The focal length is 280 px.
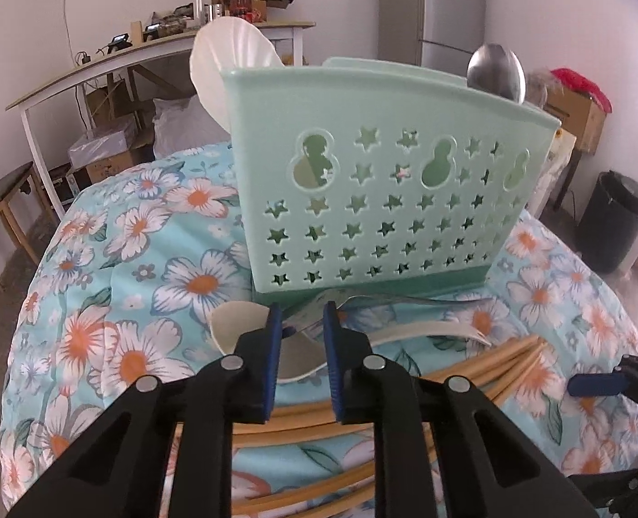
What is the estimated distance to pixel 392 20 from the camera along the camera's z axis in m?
1.435

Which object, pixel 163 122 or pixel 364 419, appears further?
pixel 163 122

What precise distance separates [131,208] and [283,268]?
0.593 feet

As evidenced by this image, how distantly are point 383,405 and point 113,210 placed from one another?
286 mm

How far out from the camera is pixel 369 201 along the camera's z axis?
0.412 feet

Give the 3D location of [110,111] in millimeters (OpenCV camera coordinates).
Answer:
(-1206, -844, 1108)

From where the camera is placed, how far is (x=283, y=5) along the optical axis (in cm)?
130.6

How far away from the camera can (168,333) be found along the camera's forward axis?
13.8cm

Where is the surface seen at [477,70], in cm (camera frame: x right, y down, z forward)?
(7.7, -8.7, 9.4)

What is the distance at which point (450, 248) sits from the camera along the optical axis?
16.3 cm

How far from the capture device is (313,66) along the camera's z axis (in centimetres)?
7.9

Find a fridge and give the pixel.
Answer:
(433, 4)

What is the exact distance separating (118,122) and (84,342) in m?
1.343

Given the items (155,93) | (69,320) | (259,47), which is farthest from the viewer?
(155,93)

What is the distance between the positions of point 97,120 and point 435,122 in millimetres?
1801

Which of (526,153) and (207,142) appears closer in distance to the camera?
(526,153)

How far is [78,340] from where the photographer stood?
12.3cm

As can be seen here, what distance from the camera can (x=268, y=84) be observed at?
8.0 centimetres
